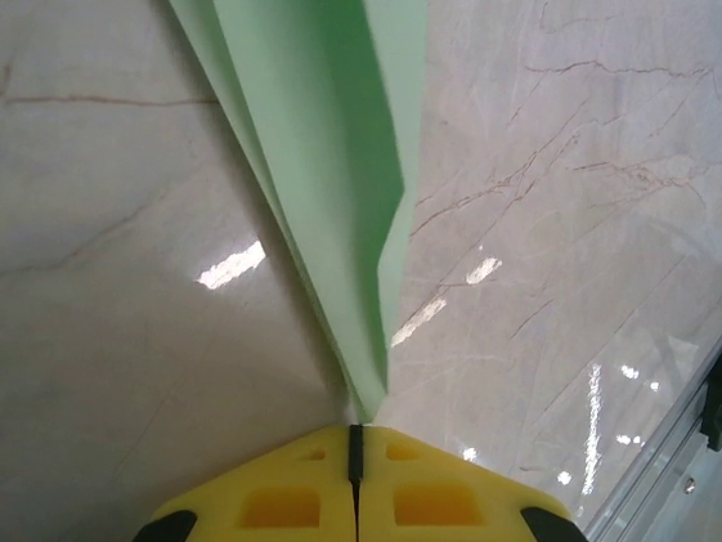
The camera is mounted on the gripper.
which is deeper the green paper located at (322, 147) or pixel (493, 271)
pixel (493, 271)

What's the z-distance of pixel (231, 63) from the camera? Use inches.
2.4in

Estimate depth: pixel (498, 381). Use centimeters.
12.7cm

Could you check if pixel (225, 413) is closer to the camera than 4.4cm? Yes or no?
no

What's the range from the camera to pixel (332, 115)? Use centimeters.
7.2cm

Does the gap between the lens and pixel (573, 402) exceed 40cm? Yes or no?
no

